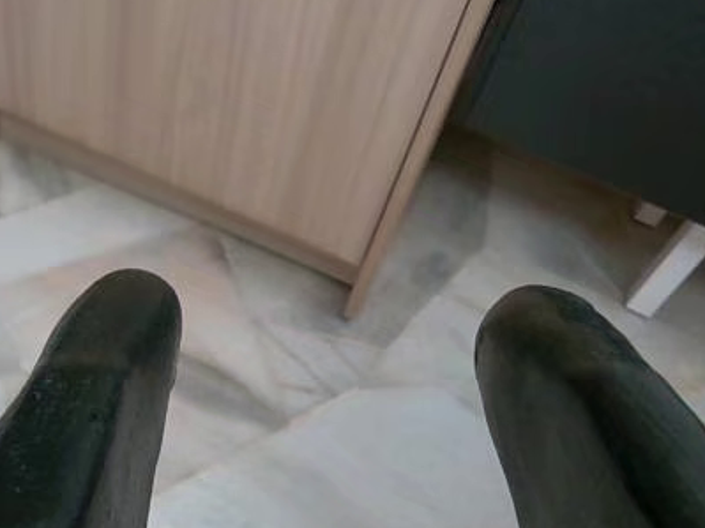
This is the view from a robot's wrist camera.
The camera's distance to the surface at (311,57) comes out to 70.8 cm.
The distance from the surface at (311,57) to the surface at (356,497) is 44.9 cm.
Along the camera's viewing axis, the surface at (356,497) is 74.3 cm out.
The surface at (105,165) has a depth from the camera of 91.6 cm.
The surface at (142,521) lies at roughly 8.4 cm from the camera.
Looking at the surface at (20,106) and the surface at (453,230), what sits nearer the lens is the surface at (20,106).
The camera's distance to the surface at (39,53) comes out to 80.3 cm.
The surface at (105,165) lies at a distance from the surface at (39,53) of about 16.4 cm.
